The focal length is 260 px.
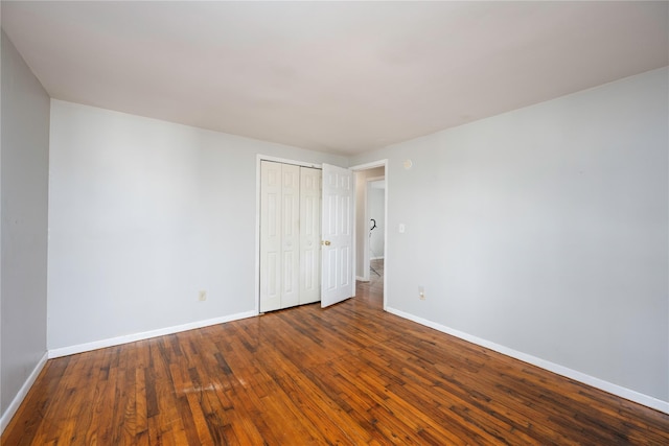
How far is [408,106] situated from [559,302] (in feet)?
7.19

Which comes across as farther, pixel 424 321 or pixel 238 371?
pixel 424 321

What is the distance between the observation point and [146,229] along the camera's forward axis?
279 cm

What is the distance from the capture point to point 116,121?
2.62 metres

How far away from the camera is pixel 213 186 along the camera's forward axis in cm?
317

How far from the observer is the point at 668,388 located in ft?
5.80

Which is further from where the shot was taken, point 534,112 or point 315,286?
point 315,286

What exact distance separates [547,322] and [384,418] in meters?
1.72

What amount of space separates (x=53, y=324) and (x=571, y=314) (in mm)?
4571

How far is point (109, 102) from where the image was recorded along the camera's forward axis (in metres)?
2.42

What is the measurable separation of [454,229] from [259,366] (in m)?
2.46

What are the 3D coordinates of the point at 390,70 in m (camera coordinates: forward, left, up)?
(1.84, -0.40, 1.09)

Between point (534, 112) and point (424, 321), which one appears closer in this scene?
point (534, 112)

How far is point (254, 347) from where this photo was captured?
261cm

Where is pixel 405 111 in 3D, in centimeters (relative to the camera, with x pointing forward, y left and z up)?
(253, -69, 110)

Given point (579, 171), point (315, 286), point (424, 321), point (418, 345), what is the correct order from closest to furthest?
point (579, 171) → point (418, 345) → point (424, 321) → point (315, 286)

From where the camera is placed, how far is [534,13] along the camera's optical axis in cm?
133

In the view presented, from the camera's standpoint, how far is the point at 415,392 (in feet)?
6.36

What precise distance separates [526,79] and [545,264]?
156 centimetres

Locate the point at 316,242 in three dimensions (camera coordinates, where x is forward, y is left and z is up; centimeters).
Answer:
(407, 29, -31)

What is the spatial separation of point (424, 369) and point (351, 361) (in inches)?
25.3

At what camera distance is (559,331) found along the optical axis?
2217 millimetres

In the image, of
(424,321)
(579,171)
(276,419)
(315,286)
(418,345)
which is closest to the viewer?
(276,419)
